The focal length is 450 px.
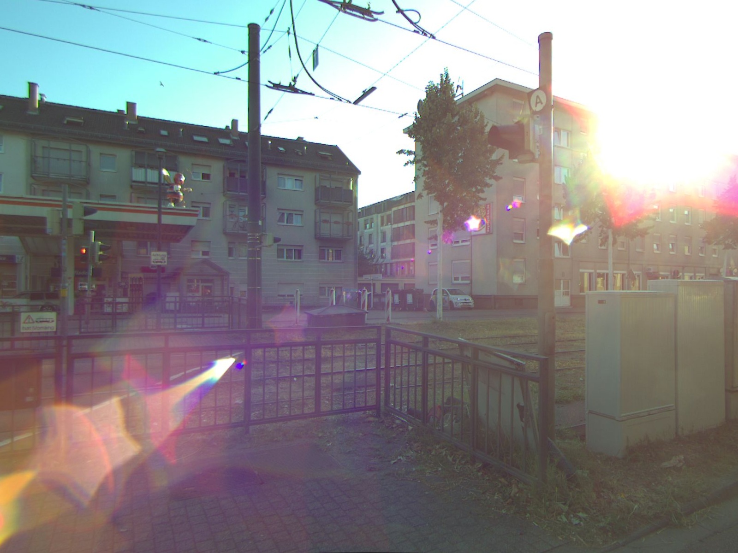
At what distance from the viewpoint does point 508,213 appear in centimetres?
3122

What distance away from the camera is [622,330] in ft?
12.2

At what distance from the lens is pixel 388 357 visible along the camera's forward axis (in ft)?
29.4

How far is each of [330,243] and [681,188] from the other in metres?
33.1

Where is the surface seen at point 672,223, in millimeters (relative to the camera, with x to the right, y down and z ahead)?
(27702, -4640, 41321)

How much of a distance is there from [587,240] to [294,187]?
24342mm

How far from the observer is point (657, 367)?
13.0ft

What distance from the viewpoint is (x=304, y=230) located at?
39735 millimetres

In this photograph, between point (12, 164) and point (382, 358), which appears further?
point (12, 164)

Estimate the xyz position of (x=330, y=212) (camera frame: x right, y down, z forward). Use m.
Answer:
(-3.48, -5.54, 41.13)

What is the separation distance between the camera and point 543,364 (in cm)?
827

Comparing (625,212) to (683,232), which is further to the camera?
(683,232)

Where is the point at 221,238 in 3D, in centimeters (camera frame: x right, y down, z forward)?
(-1185, -291, 3657)

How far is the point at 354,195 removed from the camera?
41.9 m

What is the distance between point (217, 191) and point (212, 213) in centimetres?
178

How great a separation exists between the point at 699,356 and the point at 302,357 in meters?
6.42

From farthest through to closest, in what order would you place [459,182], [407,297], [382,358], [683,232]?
[683,232], [407,297], [459,182], [382,358]

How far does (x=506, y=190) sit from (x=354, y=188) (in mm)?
15448

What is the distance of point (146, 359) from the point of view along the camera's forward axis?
8468 mm

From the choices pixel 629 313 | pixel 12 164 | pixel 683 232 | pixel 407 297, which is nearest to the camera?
pixel 629 313

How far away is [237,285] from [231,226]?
4.61 metres

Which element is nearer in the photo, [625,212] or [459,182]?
[459,182]

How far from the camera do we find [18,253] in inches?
1211
